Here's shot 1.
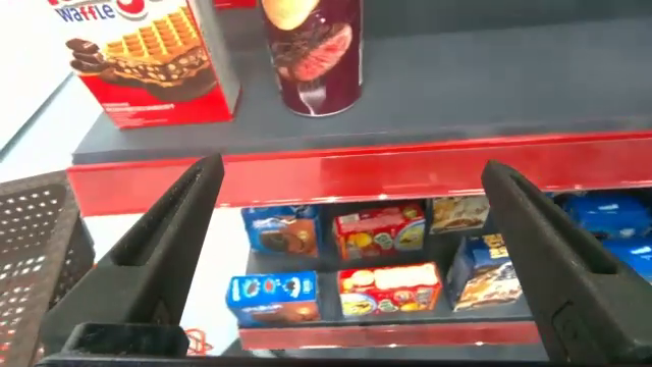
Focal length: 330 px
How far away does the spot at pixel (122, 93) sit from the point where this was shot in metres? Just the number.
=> 0.23
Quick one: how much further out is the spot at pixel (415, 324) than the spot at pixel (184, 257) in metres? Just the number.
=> 0.39
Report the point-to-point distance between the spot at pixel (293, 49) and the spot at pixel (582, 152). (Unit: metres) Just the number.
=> 0.20
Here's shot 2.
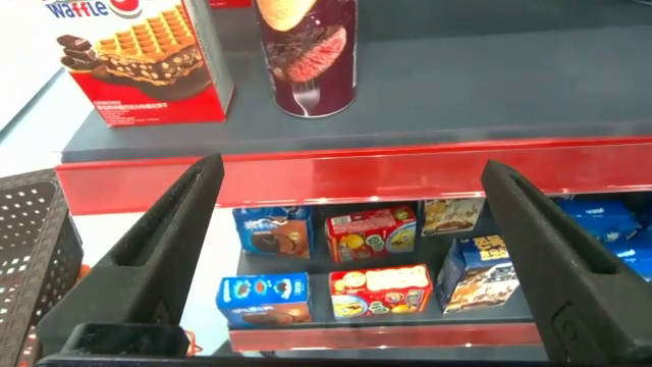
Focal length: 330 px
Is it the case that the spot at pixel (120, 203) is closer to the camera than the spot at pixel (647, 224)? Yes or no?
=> yes
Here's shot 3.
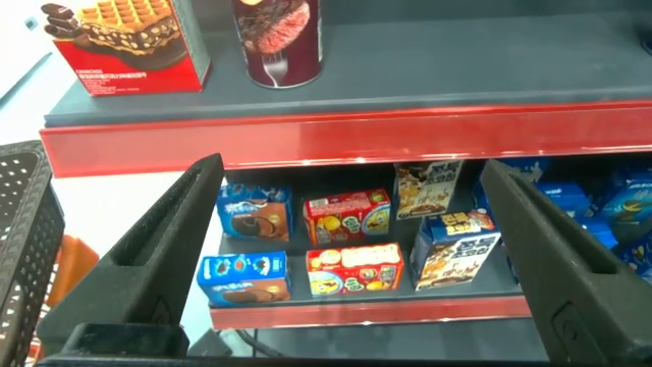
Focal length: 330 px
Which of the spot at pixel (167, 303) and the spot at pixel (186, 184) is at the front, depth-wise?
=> spot at pixel (167, 303)
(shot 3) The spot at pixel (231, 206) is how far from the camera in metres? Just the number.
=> 0.55
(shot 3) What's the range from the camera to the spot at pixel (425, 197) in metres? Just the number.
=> 0.58
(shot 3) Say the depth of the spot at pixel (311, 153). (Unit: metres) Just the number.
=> 0.26
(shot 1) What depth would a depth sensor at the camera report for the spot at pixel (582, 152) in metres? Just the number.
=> 0.22
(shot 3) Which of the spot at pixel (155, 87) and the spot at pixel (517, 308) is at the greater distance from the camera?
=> spot at pixel (517, 308)
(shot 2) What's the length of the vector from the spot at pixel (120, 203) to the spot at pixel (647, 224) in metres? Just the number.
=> 0.66
